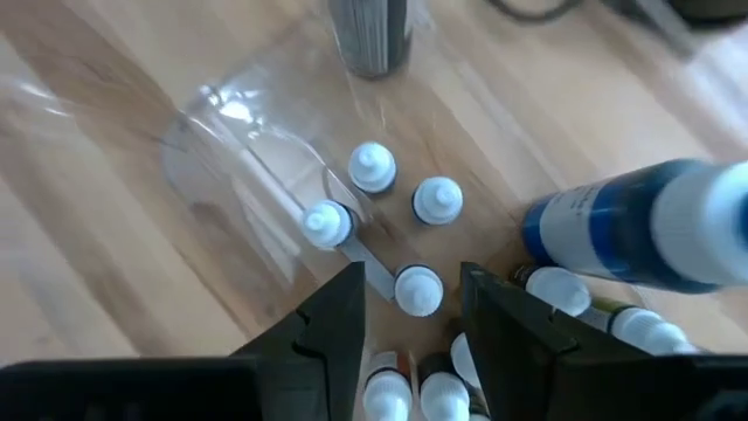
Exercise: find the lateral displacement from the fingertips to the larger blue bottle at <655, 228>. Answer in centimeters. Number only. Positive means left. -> -5.6
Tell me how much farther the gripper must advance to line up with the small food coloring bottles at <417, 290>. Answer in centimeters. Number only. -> 2.3
